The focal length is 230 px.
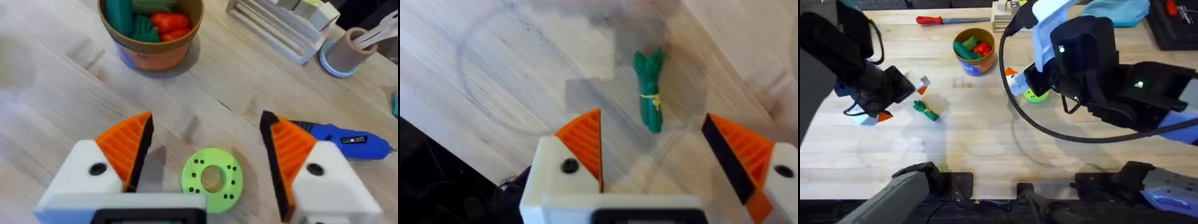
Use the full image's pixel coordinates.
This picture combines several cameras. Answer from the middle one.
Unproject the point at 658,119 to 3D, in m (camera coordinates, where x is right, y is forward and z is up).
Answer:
(0.076, 0.283, -0.007)

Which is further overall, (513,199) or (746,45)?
(513,199)

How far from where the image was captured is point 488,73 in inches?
11.38

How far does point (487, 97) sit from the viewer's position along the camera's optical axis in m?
0.300

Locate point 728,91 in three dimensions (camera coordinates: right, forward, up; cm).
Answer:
(17.0, 29.5, 2.9)

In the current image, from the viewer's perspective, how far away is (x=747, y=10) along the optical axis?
262mm

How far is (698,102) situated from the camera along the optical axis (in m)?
0.300

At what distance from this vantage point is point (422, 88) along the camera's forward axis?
0.297 m

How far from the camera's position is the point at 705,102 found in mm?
300

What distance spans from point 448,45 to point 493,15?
0.070 m

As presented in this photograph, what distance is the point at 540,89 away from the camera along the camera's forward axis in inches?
11.67

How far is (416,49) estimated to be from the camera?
0.279 metres

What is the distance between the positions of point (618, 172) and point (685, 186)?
4.22 inches

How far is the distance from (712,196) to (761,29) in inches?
9.67

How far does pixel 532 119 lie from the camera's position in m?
0.311

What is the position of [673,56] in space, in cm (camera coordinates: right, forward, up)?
(9.4, 28.0, 7.2)

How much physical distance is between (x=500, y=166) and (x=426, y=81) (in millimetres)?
150

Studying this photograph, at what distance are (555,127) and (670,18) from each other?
0.202 meters

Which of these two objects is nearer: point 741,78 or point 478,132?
point 741,78

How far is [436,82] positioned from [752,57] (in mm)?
403

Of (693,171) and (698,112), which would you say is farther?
(693,171)
